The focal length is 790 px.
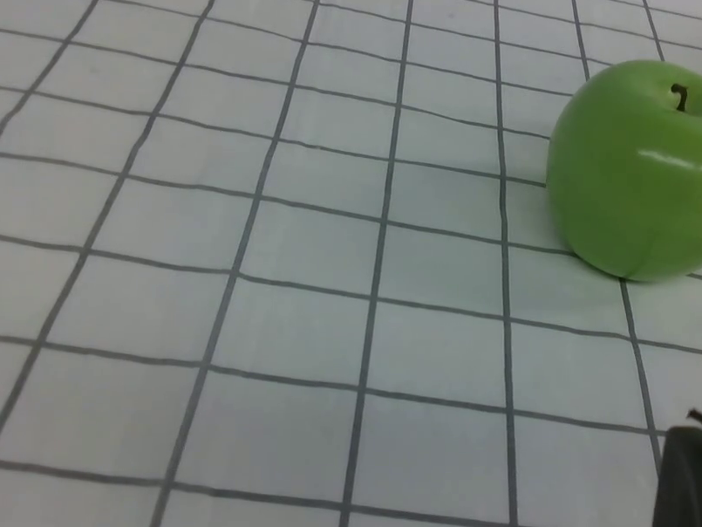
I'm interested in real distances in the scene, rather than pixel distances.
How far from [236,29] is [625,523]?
0.929ft

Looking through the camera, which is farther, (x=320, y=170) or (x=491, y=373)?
(x=320, y=170)

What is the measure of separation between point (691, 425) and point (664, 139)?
9.7 cm

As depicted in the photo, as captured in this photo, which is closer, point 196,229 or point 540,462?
point 540,462

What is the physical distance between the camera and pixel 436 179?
1.080 ft

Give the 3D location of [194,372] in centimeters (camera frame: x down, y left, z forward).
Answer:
(3.3, 4.7, 24.7)

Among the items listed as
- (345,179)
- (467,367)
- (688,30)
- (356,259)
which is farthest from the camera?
(688,30)

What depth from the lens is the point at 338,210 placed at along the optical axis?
307 mm

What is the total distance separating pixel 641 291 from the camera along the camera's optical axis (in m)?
0.298

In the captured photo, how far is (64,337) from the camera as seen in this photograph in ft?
0.822

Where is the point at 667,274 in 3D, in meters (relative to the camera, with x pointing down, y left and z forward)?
(0.004, -0.119, 0.286)

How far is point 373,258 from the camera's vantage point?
29.1 centimetres

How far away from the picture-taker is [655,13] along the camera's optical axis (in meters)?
0.476

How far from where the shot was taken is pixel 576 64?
1.367 ft

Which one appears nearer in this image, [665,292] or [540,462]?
[540,462]

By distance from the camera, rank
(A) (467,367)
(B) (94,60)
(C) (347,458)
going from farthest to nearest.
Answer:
(B) (94,60), (A) (467,367), (C) (347,458)

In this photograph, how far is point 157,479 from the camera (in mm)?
221

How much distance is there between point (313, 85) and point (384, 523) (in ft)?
0.700

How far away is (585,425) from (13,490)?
16.7 centimetres

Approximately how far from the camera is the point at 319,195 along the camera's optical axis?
312 mm

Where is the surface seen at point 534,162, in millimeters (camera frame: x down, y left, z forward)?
(-45, -82, 348)

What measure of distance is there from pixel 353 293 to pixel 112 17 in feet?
0.634

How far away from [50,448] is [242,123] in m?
0.161
